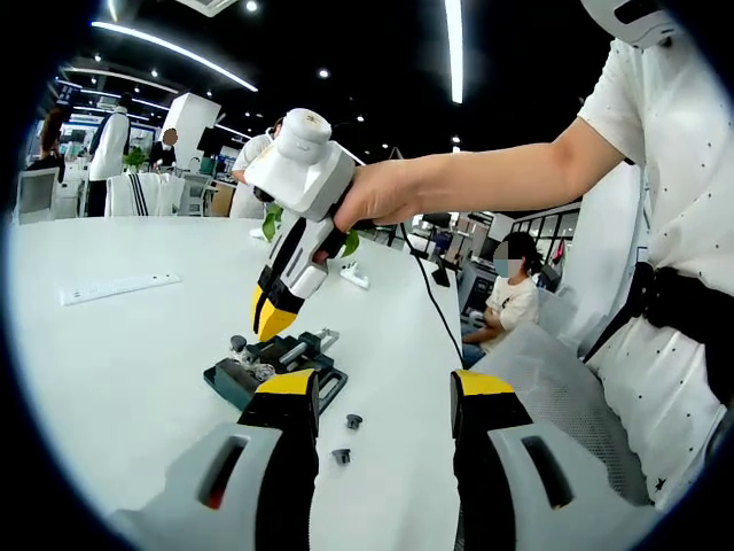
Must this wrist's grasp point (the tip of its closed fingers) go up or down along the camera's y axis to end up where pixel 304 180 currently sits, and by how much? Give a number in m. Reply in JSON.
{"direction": "up", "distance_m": 0.124}

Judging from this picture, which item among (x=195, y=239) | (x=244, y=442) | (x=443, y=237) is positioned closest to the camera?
(x=244, y=442)

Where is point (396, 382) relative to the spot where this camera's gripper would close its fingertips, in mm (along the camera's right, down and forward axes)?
(22, 117, 231)

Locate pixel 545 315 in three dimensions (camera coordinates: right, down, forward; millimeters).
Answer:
(988, 273, 1186)

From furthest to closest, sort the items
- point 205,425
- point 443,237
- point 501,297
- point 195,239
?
point 443,237 > point 501,297 > point 195,239 > point 205,425

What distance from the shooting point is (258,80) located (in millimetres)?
2965

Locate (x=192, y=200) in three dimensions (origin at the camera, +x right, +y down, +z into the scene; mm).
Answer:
(-2270, -834, 2200)

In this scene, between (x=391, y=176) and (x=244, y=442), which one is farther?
(x=391, y=176)

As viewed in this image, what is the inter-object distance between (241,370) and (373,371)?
0.211 metres

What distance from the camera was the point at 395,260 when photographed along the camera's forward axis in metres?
1.426

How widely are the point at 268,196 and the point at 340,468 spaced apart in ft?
0.850

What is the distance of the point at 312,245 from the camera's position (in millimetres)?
190

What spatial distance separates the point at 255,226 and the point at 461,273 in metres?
2.754

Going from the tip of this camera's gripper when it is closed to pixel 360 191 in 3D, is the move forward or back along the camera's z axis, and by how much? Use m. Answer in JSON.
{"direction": "forward", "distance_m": 0.078}

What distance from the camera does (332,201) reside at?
18.5cm

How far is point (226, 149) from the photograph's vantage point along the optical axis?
15.806ft

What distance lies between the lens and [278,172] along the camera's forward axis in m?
0.155

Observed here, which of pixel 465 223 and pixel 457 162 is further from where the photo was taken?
pixel 465 223

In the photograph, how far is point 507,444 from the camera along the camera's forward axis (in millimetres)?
47

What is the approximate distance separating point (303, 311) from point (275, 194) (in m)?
0.351

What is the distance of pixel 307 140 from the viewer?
0.147m

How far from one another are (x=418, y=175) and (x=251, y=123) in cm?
668.9

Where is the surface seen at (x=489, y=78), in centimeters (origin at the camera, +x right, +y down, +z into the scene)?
(124.3, -216.4, 190.6)

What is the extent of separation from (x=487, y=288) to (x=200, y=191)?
373.8 cm

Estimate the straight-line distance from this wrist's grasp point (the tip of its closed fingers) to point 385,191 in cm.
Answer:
14.7

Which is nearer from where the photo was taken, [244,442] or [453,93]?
[244,442]

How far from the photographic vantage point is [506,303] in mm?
1086
